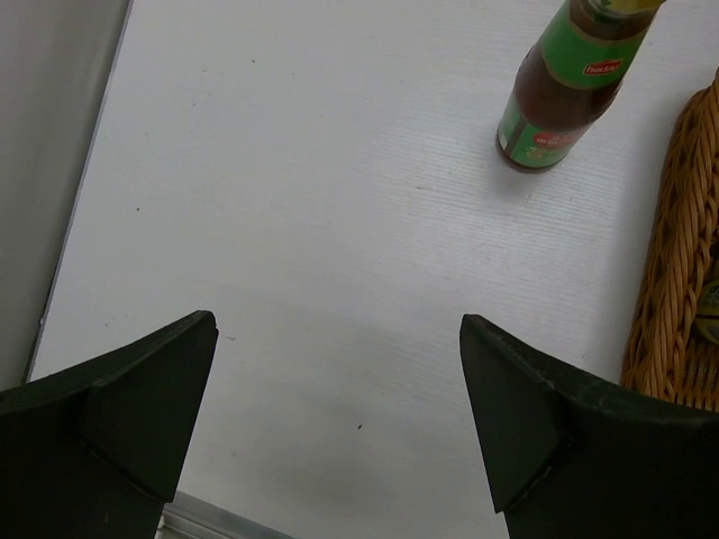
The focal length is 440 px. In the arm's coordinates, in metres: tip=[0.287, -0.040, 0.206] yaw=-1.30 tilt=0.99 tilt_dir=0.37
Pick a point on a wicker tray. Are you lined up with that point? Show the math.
Wicker tray: at (670, 364)
Where the gripper would land, going straight down: (385, 319)
Gap right in the picture ≈ 0.168 m
Gap up in the picture ≈ -0.025 m
Picture right, in the arm's axes = (cos(yaw), sin(yaw)) = (cos(-1.30), sin(-1.30)) = (0.267, -0.964)
Picture up, in the arm's axes = (-sin(yaw), cos(yaw)) = (0.964, 0.267)
Move = gap right * picture right + gap up * picture up = 0.168 * (0.267, -0.964) + (-0.025) * (0.964, 0.267) = (0.021, -0.169) m
Target = tip + move = (0.287, -0.040) + (0.021, -0.169) = (0.308, -0.209) m
Distance to move = sqrt(0.021^2 + (-0.169)^2) = 0.170 m
Lined up (within 0.02 m)? 0.170 >= 0.02, so no
